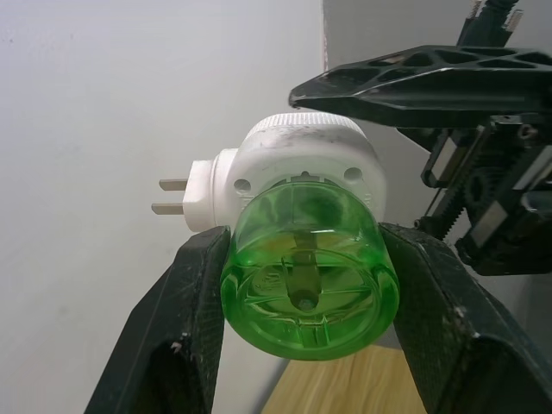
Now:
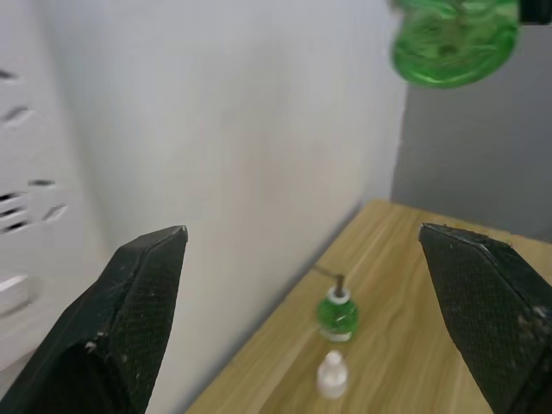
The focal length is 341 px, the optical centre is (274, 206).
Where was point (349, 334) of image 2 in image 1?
out of view
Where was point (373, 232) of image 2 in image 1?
[315, 374]
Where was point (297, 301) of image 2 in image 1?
out of view
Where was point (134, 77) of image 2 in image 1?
out of view
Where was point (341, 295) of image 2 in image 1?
out of view
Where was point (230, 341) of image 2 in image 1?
out of view
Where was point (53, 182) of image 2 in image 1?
out of view
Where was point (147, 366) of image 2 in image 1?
on the gripper
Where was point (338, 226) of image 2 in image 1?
[275, 374]
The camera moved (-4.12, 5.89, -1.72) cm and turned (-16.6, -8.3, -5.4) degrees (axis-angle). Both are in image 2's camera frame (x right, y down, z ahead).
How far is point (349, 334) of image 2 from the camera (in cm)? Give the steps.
Same point in image 1: out of view, so can't triangulate
Estimated depth ≈ 35.5 cm
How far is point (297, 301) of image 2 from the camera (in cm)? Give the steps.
Same point in image 1: out of view, so can't triangulate
Estimated depth ≈ 40.4 cm
